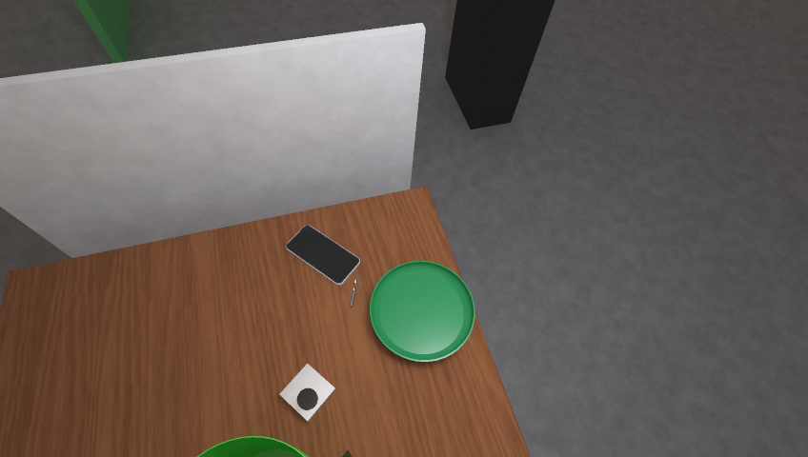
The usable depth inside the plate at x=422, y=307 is 2.0 cm.
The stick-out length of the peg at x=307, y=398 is 1.1 cm.
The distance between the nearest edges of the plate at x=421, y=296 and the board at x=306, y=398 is 11.0 cm.
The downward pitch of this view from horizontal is 59 degrees.
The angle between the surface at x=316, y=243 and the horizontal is 0 degrees.
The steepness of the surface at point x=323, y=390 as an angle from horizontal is 1 degree.
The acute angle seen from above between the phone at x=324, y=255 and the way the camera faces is 59 degrees.
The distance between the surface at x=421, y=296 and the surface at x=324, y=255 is 21.4 cm.
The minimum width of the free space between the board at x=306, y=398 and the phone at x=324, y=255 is 15.8 cm.
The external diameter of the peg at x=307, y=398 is 3.4 cm.
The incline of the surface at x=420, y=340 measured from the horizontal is 0 degrees.
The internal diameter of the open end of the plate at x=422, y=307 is 19.2 cm.
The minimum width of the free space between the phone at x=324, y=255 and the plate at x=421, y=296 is 6.2 cm.
